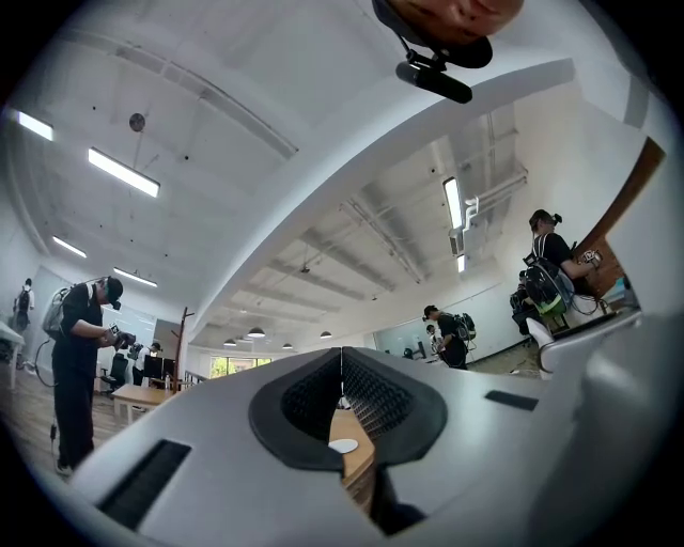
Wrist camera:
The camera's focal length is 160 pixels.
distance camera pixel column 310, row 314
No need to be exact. 718 cm
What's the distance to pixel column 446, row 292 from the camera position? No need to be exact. 521 cm
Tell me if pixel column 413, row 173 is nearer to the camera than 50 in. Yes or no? no
